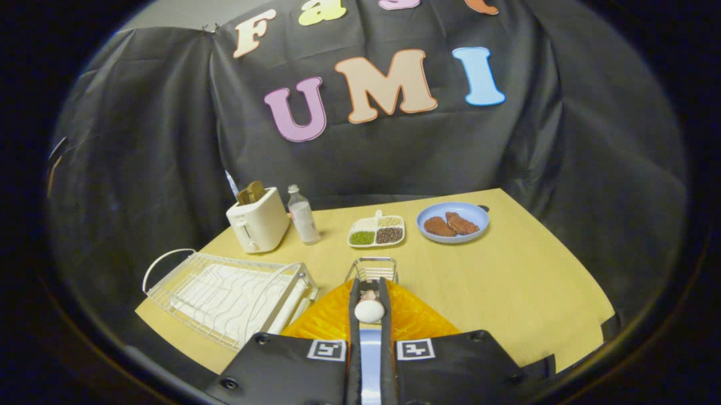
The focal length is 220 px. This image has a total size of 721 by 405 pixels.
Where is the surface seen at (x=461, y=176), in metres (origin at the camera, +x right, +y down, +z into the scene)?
(0.379, -0.111, 0.756)

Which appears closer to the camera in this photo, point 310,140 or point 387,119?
point 387,119

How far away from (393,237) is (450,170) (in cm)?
41.1

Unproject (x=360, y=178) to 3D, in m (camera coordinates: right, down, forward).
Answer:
(0.001, -0.114, 0.904)

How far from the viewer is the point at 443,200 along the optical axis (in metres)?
0.70

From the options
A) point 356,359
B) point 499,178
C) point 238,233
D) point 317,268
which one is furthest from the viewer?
point 499,178

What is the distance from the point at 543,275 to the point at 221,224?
4.284 ft

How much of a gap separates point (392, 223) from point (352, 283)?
0.49m

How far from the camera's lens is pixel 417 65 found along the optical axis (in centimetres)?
64.9

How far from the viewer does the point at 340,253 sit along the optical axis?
1.822 feet

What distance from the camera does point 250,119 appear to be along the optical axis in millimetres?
903

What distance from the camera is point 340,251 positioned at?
1.854 feet

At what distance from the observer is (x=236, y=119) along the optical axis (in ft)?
2.97

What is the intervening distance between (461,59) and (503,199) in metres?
0.62

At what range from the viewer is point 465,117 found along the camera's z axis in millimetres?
676

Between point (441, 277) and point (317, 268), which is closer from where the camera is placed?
point (441, 277)

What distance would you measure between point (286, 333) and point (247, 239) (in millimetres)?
594

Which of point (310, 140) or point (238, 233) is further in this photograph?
point (310, 140)

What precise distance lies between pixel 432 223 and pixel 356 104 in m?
0.59

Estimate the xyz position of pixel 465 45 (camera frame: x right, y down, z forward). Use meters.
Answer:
(0.398, -0.702, 0.552)

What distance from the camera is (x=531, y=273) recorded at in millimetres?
321

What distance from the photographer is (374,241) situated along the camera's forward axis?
1.829ft

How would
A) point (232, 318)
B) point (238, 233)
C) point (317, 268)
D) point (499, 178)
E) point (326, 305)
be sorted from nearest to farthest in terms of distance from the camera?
point (326, 305) < point (232, 318) < point (317, 268) < point (238, 233) < point (499, 178)
